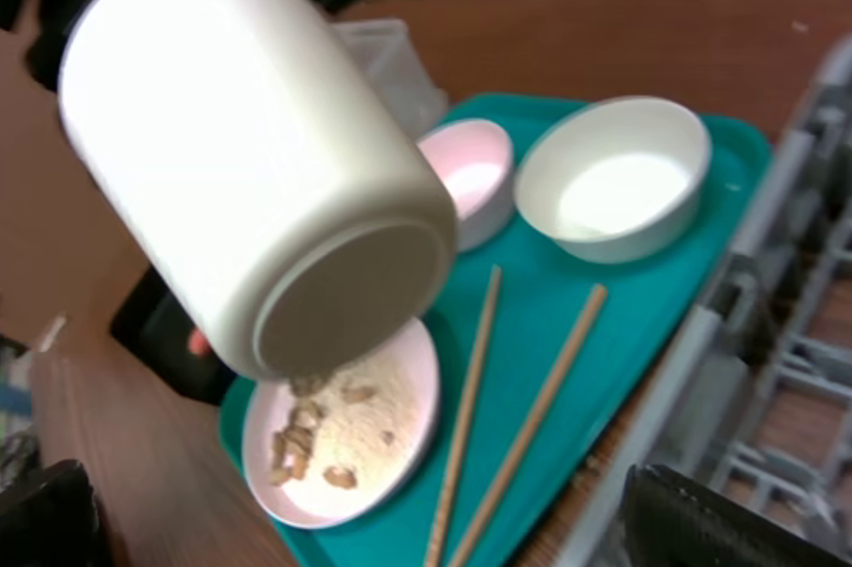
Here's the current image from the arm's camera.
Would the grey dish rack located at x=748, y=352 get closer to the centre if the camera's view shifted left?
No
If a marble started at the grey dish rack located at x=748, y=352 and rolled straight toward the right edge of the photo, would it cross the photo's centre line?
No
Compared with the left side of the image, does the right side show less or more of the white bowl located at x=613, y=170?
More
